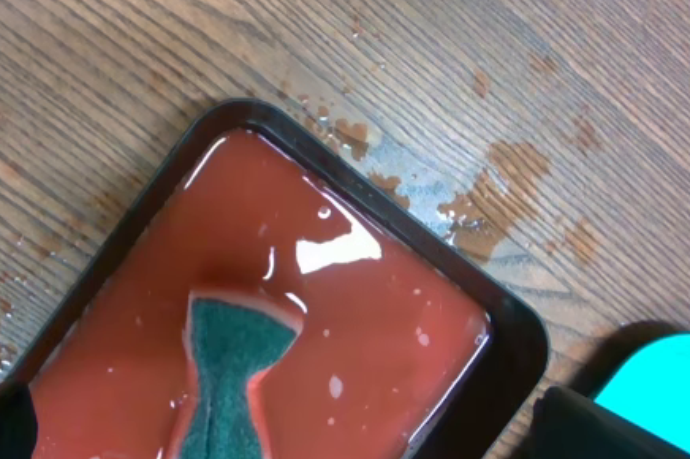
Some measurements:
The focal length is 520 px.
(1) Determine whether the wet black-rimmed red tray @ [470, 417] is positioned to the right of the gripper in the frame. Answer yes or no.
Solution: Yes
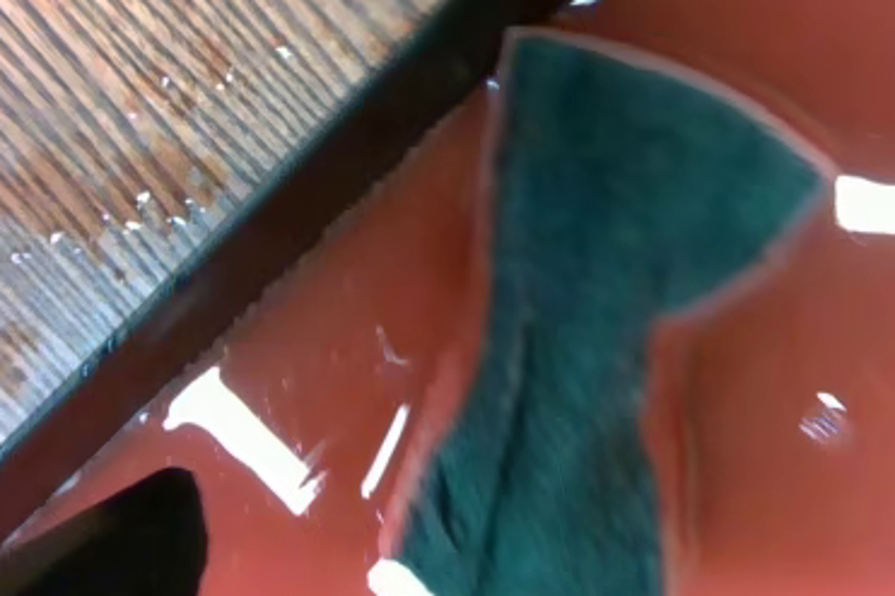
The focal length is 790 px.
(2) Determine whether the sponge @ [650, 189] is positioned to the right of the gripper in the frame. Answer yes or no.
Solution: Yes
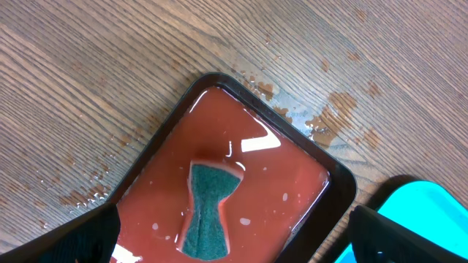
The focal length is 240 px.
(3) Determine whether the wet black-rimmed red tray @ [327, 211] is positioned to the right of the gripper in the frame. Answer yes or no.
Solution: Yes
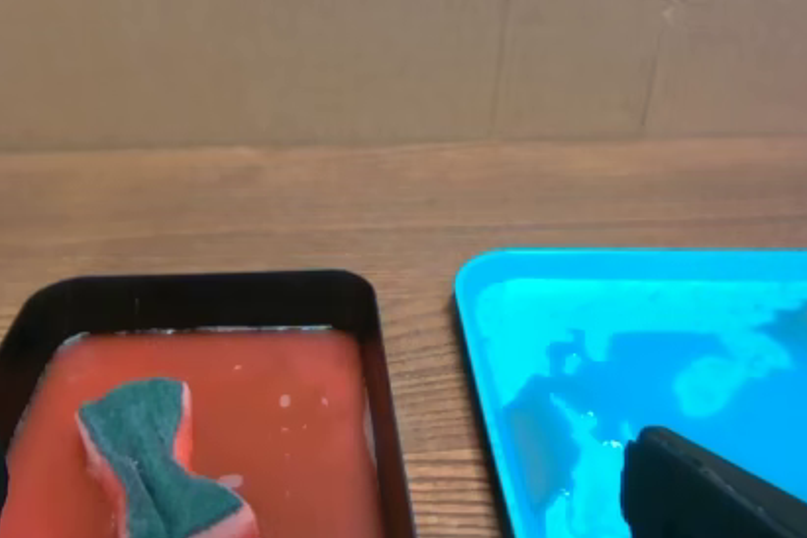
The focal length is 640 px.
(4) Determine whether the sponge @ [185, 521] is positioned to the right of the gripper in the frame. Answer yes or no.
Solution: No
